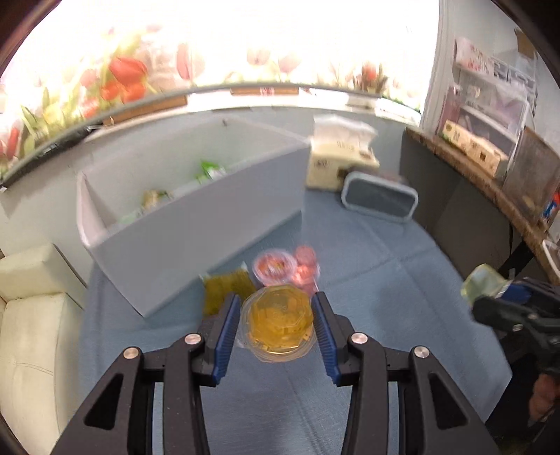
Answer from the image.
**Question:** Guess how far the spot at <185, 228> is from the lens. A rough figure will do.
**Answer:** 19 cm

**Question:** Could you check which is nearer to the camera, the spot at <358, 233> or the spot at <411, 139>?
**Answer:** the spot at <358, 233>

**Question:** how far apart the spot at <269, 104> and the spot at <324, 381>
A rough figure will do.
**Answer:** 53 cm

